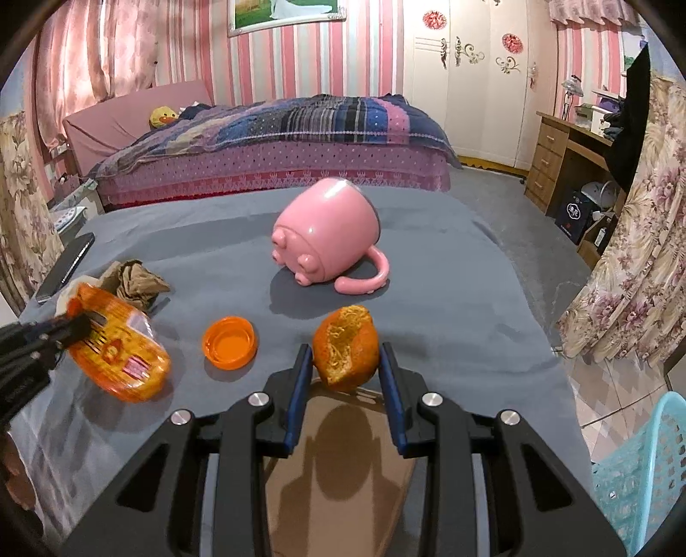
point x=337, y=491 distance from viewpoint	4.2in
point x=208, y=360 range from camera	6.6in
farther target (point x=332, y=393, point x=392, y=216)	Point x=392, y=216
